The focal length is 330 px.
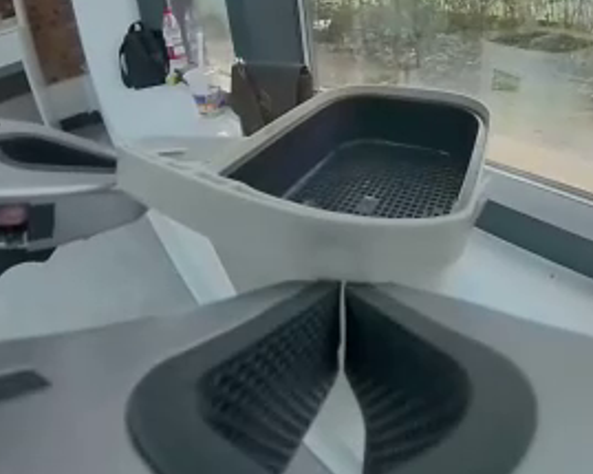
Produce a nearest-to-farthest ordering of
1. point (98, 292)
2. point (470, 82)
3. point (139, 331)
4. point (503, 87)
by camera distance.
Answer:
1. point (139, 331)
2. point (503, 87)
3. point (470, 82)
4. point (98, 292)

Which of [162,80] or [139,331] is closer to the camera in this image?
[139,331]

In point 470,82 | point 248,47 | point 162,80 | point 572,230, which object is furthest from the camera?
point 162,80

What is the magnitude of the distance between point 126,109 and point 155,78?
9.21 inches

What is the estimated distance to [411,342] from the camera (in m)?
0.086

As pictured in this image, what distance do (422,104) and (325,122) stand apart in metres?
0.100

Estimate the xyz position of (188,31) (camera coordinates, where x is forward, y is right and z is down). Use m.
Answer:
(1.058, -0.430, -0.720)

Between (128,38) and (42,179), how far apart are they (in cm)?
123.0

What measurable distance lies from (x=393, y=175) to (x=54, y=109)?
7.682ft

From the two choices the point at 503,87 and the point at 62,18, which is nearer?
the point at 503,87

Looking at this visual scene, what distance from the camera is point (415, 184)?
28.4 centimetres

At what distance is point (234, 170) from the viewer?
0.244 m

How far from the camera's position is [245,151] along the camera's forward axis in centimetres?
25.6

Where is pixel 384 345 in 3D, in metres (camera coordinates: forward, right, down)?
(0.098, 0.024, 0.032)

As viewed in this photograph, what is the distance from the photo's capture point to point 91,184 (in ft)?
0.467

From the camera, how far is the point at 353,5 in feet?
1.423

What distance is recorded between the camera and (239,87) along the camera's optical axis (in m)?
0.504

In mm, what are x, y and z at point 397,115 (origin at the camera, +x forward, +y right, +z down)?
(313, 103, -120)

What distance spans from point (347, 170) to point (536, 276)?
23.9 cm

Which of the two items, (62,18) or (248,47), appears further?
(62,18)

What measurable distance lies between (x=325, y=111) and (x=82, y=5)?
4.073ft

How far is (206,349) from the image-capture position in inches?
3.14

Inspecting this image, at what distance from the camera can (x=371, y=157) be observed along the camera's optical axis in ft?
1.066
